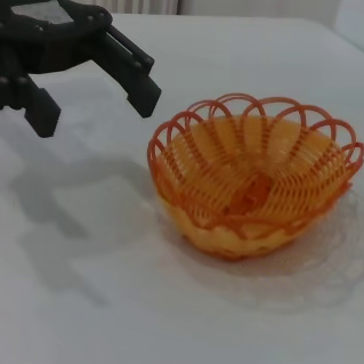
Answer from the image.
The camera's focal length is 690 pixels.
depth of the basket near column 254, row 175
Report lengths in mm. Answer in JSON.
=> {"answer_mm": 470}
Distance of pixel column 165, row 154 from the lens, in mm? Answer in JSON.
=> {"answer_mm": 426}
What depth would a depth sensor at the camera report for pixel column 104, row 0, in mm? Answer in JSON.
=> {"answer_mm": 1726}
What is the distance between the camera and pixel column 334, row 178, in mm? Answer in JSON.
=> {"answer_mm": 442}
How far from the camera would you say pixel column 359, row 40 is, in mm? Answer in JSON.
=> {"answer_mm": 809}
